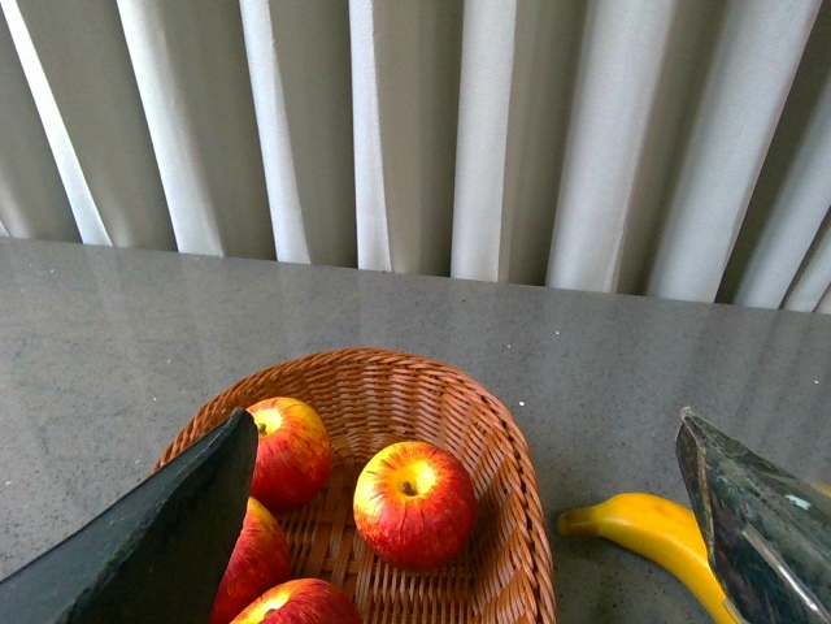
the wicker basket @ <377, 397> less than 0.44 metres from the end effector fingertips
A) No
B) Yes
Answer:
B)
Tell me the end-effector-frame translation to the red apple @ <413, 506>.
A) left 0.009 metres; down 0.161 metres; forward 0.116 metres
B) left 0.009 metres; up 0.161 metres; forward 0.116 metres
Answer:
A)
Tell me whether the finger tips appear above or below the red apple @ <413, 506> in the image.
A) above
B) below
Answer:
A)
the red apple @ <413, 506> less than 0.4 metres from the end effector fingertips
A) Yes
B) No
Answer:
A)
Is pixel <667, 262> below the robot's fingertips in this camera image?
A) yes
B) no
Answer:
B)
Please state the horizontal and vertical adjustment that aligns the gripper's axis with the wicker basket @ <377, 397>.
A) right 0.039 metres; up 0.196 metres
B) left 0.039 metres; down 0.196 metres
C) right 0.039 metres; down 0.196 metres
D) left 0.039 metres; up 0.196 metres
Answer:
B)
